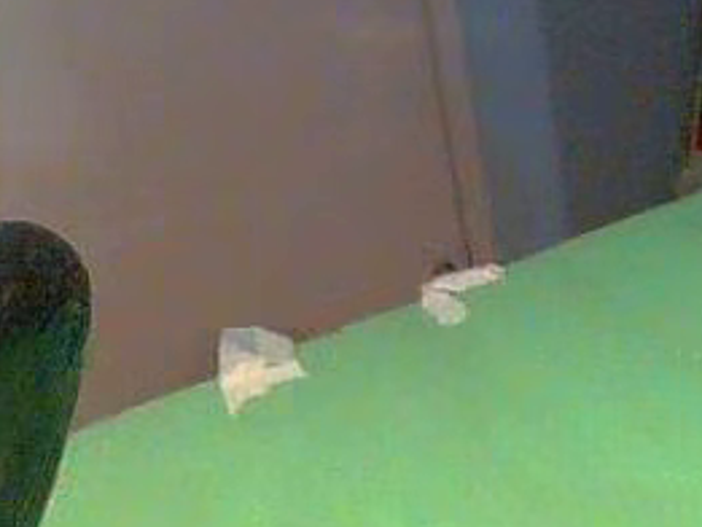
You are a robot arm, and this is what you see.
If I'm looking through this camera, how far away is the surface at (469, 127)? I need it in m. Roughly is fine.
1.18
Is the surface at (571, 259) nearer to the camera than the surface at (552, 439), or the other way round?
surface at (552, 439)
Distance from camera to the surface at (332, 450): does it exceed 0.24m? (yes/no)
yes
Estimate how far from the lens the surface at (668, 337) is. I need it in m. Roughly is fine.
0.55
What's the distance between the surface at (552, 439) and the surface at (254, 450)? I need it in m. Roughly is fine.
0.14
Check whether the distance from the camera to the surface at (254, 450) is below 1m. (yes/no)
yes
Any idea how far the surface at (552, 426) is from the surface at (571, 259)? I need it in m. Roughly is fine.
0.14
